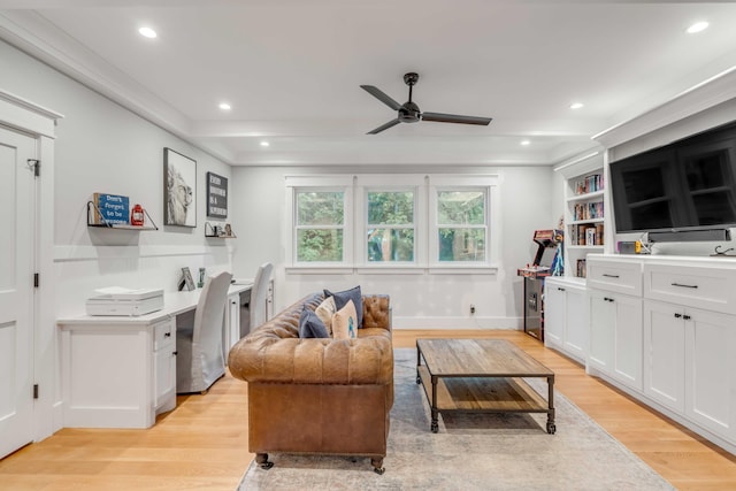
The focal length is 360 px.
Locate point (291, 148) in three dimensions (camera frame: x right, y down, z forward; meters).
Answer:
(-1.07, -1.35, 4.98)

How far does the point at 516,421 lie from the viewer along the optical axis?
247 cm

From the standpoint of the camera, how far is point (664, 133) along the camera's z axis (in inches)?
119

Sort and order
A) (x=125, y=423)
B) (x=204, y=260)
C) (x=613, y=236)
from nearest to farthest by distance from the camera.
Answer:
1. (x=125, y=423)
2. (x=613, y=236)
3. (x=204, y=260)

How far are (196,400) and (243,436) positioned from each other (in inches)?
30.4

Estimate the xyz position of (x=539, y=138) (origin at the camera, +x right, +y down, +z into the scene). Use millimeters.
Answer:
(1999, -1243, 4145)

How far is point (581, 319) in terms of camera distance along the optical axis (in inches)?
143

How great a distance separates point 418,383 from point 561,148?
362 centimetres

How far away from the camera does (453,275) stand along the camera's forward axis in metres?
5.19

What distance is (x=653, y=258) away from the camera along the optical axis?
8.87 feet

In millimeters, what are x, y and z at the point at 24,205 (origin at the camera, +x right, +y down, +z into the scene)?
(-2091, -245, 2172)

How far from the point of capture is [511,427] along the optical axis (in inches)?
94.3

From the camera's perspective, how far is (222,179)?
4.92m

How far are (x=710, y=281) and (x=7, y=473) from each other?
166 inches

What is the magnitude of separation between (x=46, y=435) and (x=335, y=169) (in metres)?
4.09

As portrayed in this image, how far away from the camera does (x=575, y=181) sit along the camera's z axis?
4.43 metres

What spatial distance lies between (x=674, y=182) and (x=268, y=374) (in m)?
3.28

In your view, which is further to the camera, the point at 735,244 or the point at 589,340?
the point at 589,340

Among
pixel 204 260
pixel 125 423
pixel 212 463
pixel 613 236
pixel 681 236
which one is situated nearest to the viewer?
pixel 212 463

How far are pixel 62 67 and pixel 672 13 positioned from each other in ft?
12.3

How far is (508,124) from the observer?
3814 mm

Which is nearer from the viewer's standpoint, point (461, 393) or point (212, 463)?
point (212, 463)
